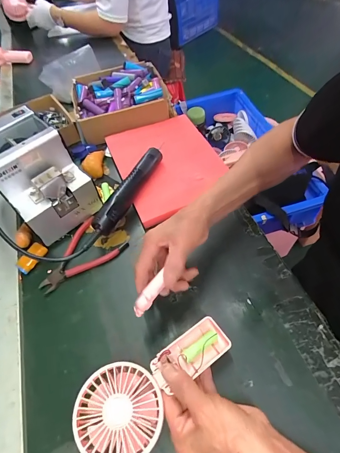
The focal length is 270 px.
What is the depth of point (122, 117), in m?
0.64
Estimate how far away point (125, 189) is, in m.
0.48
